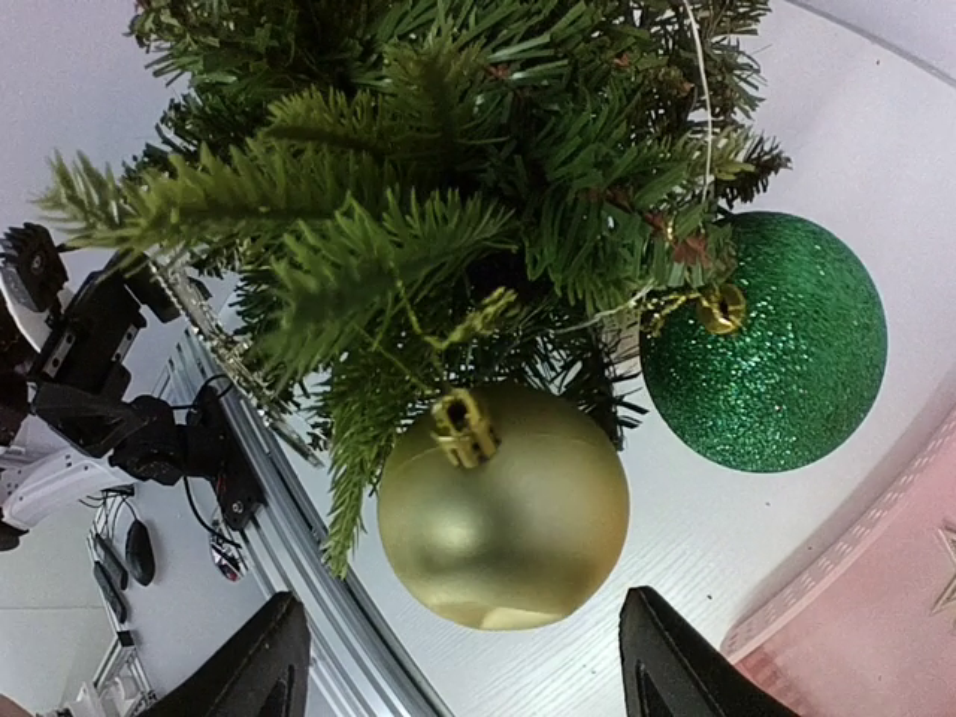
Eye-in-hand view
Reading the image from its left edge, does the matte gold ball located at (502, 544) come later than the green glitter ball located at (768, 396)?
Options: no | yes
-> no
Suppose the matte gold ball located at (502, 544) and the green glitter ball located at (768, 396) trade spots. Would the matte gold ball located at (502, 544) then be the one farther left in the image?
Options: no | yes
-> no
